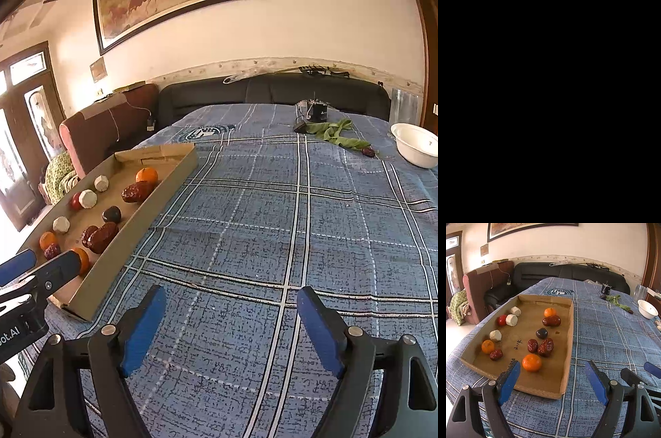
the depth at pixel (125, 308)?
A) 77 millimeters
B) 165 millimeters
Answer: B
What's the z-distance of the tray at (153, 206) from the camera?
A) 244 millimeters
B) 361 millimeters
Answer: A
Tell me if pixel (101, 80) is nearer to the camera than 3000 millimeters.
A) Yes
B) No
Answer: A
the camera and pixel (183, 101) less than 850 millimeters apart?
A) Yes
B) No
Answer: B
